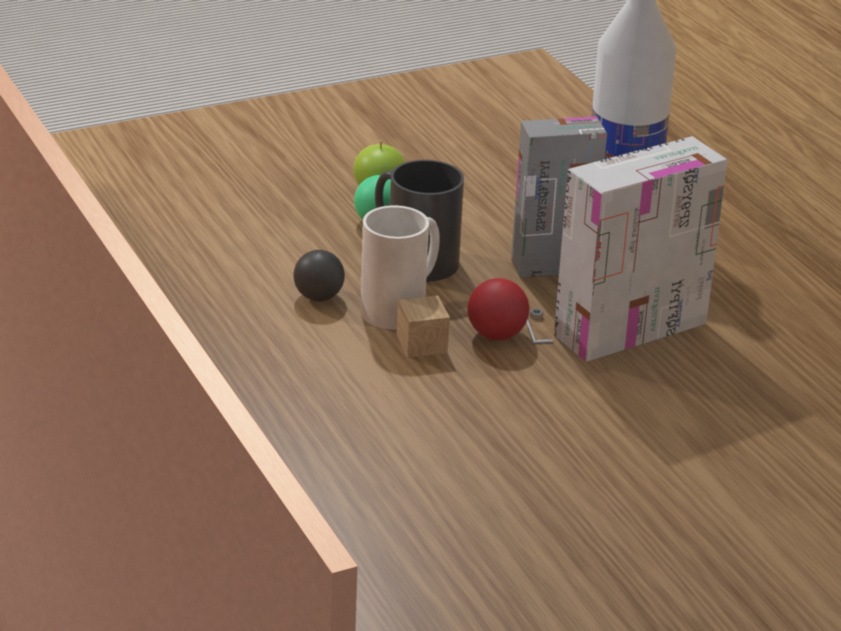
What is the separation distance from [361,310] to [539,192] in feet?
0.779

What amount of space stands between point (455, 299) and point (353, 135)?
1.331 ft

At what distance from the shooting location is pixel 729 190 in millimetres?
2903

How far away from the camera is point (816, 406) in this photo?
7.263ft

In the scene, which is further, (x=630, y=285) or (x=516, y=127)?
(x=516, y=127)

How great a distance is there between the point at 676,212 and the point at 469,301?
0.240m

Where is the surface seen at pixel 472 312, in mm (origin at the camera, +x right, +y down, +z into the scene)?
(55, -3, 2271)

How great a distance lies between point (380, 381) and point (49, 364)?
1.123 feet

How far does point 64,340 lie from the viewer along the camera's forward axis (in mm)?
2117

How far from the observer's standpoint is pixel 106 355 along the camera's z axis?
6.507 ft

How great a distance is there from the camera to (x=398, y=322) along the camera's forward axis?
89.86 inches

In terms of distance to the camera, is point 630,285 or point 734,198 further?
point 734,198

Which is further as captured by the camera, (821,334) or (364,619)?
(821,334)

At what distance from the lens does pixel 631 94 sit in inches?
93.74

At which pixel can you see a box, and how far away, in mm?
[548,187], 2353 mm

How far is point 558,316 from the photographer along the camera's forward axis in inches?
90.17

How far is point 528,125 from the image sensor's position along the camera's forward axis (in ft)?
7.676

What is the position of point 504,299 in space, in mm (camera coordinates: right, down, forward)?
(89, -17, 2257)
